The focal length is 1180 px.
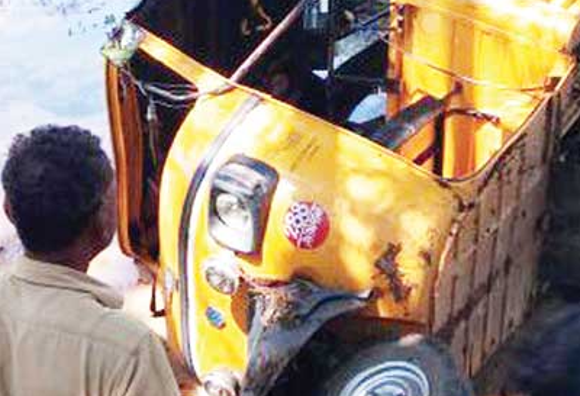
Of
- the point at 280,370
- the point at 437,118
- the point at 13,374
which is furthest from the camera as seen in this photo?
the point at 437,118

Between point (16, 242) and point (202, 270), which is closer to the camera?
point (202, 270)

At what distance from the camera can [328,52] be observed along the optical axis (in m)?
5.42

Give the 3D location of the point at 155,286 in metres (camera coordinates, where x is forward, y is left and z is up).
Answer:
(5.33, 0.59, -0.39)

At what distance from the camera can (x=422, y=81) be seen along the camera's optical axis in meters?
5.06

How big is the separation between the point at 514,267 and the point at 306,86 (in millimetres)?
1701

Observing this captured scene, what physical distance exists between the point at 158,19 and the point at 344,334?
5.78 ft

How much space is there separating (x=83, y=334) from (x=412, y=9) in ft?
9.41

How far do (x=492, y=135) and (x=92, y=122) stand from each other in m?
3.25

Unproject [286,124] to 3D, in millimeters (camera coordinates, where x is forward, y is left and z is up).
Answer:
(4439, 13, 277)

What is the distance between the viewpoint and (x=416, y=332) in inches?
167

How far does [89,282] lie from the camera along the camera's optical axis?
248 cm

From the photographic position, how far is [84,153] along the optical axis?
2529mm

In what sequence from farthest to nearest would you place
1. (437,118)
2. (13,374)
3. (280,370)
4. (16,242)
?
(16,242) → (437,118) → (280,370) → (13,374)

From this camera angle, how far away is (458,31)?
478cm

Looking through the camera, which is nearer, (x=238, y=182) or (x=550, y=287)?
(x=238, y=182)

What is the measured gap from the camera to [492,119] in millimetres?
4818

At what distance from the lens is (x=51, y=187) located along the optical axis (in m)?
2.47

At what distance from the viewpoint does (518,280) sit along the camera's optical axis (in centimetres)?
478

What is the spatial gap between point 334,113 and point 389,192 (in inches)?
64.7

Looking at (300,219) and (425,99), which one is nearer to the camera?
(300,219)

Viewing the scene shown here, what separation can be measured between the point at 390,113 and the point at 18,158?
9.75ft

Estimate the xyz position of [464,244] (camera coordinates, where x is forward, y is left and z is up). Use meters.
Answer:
(4.21, -0.62, -0.17)
